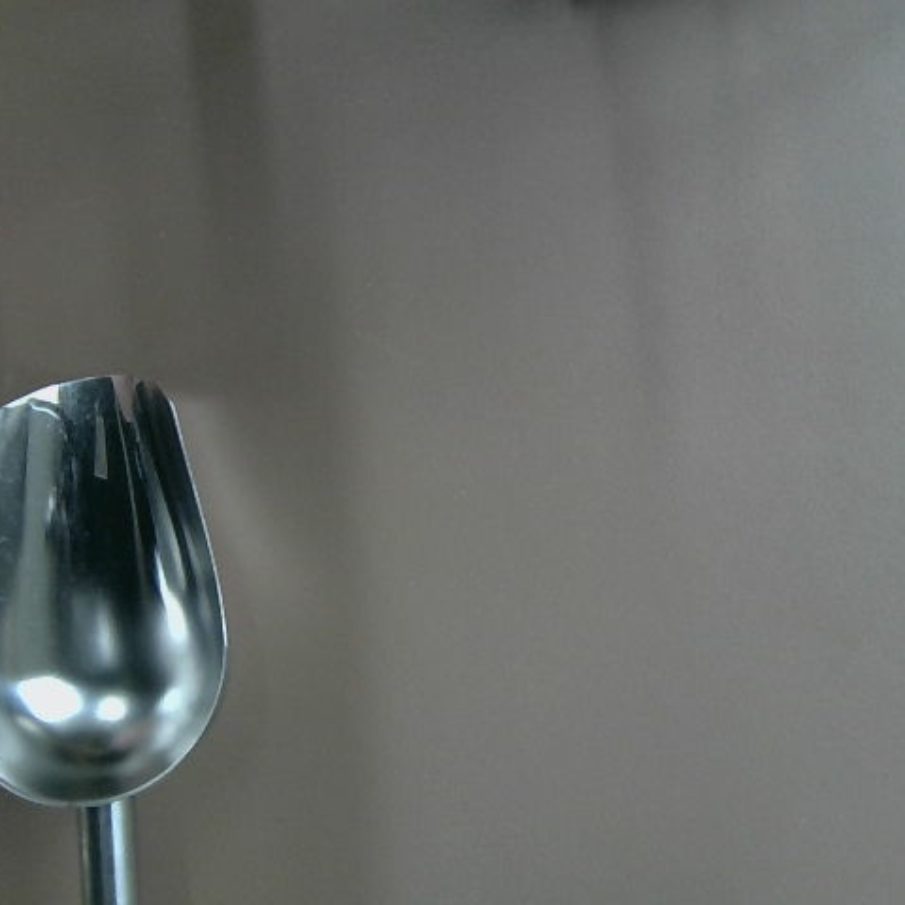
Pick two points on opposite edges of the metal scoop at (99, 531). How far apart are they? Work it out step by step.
Actual size ~ 14.6 cm
Opposite edges: (70, 803), (117, 377)
Apparent size = sqrt((117 - 70)**2 + (803 - 377)**2) = 429 px
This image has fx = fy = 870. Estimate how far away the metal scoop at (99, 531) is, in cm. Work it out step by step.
Distance from the camera = focal length * actual size / apparent size = 870 * 14.6 / 429 = 29.6 cm
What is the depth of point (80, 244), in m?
0.324
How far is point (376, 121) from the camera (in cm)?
32.0
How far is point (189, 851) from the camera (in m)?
0.336
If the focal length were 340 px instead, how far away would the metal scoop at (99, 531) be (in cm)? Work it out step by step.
Distance from the camera = focal length * actual size / apparent size = 340 * 14.6 / 429 = 11.6 cm
